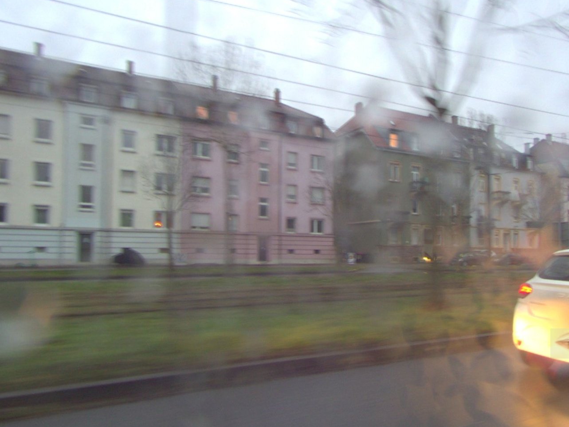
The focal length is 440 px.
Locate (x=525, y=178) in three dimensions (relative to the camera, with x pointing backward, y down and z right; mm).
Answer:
(-59868, -4646, 33328)

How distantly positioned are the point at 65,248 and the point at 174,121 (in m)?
32.1

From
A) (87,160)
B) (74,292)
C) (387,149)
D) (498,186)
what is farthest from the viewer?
(498,186)

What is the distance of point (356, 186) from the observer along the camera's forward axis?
50.8 meters

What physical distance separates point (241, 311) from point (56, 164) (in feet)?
101

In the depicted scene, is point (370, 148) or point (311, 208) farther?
point (370, 148)

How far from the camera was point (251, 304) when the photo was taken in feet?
32.3

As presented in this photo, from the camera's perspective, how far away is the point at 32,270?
2860 cm

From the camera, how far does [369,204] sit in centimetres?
4875

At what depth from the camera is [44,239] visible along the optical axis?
32.9 meters

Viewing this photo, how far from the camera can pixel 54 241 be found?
109 feet

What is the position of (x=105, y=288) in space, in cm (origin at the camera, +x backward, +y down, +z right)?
(-1355, 224, -552)

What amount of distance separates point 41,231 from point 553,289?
35.4 m

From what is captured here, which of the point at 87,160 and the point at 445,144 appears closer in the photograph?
the point at 445,144

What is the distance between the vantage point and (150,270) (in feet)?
90.6

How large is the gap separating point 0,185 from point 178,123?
32.8m

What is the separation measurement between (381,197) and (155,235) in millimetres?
24477

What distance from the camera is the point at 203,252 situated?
3839 centimetres

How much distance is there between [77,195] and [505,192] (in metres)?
51.1

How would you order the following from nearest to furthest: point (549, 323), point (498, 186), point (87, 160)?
1. point (549, 323)
2. point (87, 160)
3. point (498, 186)

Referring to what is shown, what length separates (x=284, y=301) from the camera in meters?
10.1

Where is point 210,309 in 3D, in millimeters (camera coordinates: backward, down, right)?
(-8982, 1904, -1511)

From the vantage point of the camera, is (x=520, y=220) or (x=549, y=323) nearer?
(x=549, y=323)
